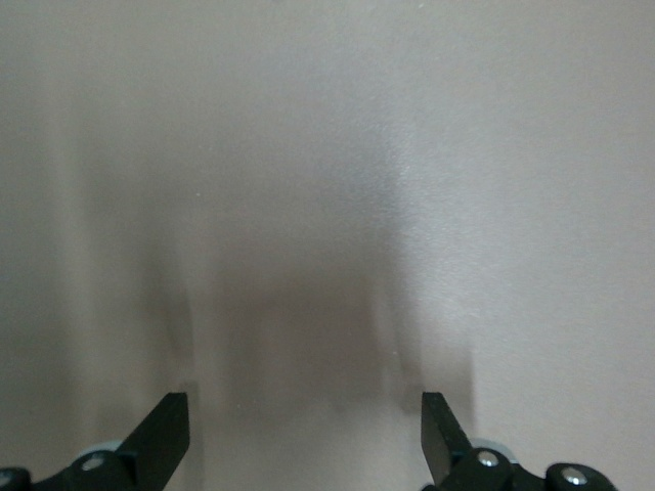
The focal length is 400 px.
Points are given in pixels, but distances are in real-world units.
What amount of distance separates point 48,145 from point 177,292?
3.07 inches

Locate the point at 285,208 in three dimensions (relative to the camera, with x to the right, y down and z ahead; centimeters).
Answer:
(-1.8, -1.6, 15.5)

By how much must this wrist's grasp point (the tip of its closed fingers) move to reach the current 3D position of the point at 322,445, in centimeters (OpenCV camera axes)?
(0.7, 1.6, -0.6)

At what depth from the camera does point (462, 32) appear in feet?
0.49

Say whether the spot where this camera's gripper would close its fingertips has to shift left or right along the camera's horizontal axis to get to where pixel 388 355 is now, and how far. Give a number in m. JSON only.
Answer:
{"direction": "right", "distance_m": 0.033}

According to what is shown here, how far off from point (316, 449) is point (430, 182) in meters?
0.12

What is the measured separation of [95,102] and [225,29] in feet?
0.19

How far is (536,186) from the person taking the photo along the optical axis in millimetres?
151

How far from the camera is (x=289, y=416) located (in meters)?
0.16

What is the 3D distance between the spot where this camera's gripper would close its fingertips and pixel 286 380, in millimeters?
14

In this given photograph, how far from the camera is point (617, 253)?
0.492 feet

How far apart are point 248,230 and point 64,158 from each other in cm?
7.9

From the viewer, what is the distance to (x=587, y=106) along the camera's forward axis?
148 millimetres

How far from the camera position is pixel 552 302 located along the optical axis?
152 mm

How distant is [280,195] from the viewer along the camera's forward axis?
155 mm

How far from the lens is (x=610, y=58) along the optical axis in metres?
0.15

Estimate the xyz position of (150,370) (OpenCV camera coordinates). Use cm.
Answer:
(-7.3, 4.9, 15.9)

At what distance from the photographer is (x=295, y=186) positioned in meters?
0.15

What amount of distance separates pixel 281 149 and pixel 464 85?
0.07 m

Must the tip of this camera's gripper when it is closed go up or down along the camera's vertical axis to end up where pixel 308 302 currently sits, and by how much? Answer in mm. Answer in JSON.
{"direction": "up", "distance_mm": 42}

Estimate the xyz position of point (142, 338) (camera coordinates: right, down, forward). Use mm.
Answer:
(-76, 35, 159)

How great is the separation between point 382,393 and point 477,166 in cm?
9.6
